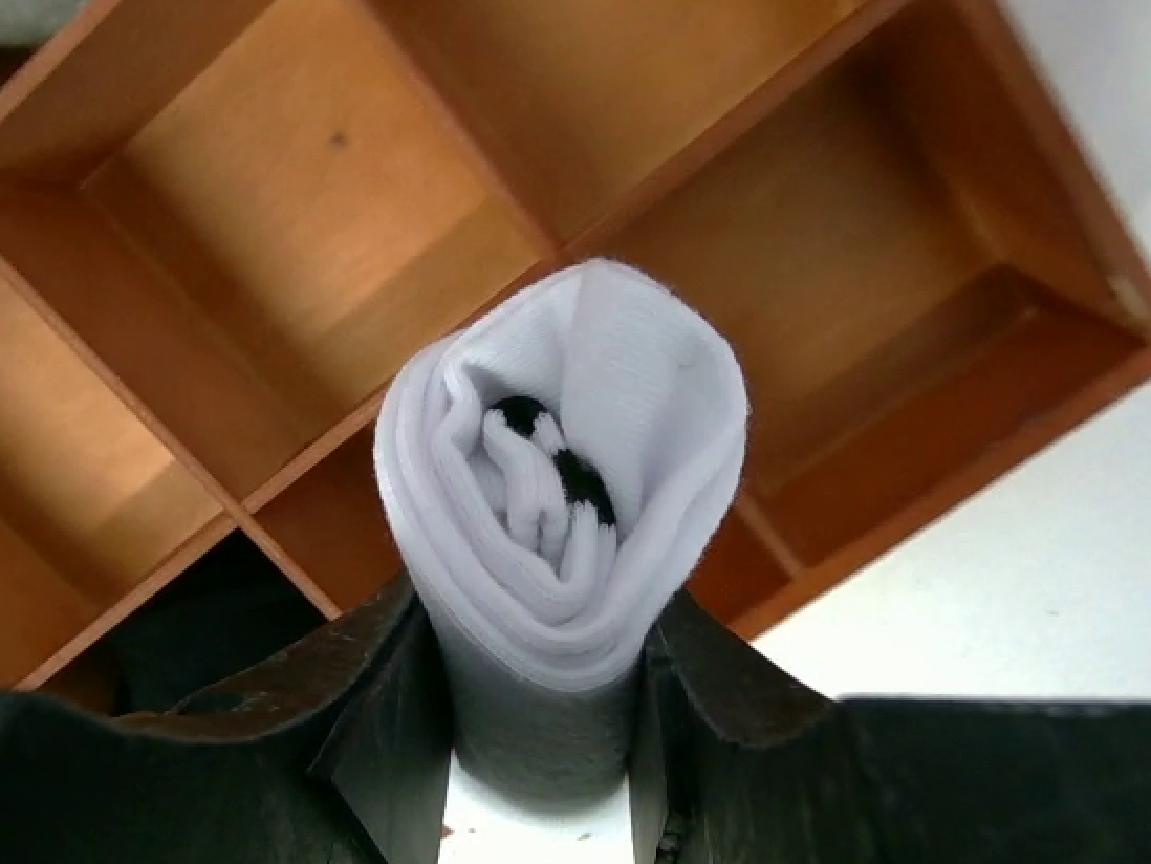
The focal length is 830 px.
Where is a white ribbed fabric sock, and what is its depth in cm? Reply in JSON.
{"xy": [558, 445], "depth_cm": 11.7}
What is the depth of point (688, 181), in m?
0.20
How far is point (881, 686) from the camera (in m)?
0.23
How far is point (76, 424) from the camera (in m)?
0.21
